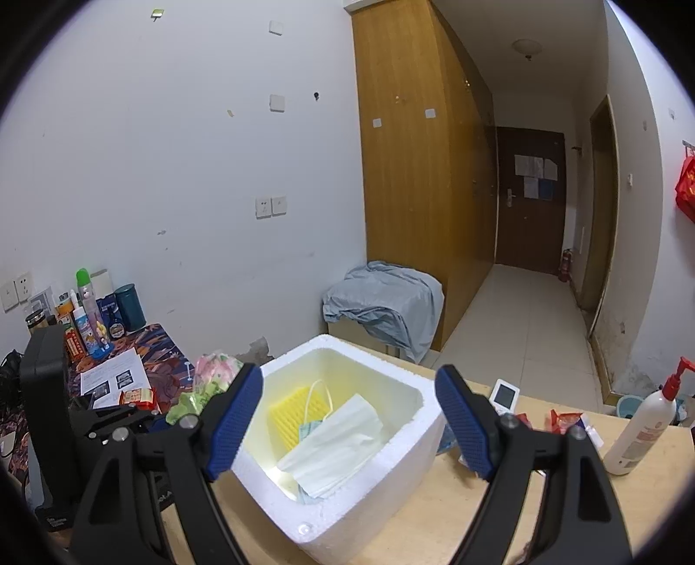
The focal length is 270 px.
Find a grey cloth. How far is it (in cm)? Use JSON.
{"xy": [396, 303], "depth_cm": 132.3}
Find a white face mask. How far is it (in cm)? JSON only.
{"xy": [348, 438], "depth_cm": 24.2}
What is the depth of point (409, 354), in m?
1.37
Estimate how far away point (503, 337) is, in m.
1.81
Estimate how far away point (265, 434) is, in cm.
26.3
